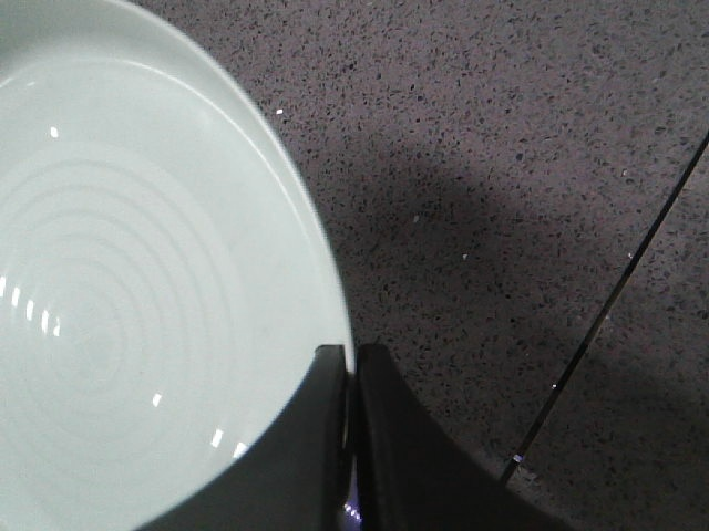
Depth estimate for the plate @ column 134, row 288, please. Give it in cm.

Depth: 14.6 cm.

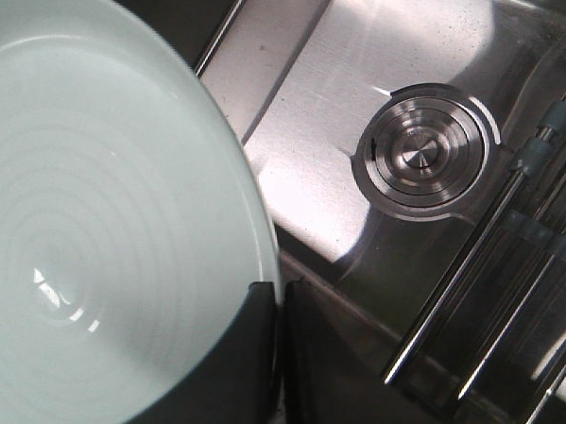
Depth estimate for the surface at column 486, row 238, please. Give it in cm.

Depth: 38.9 cm.

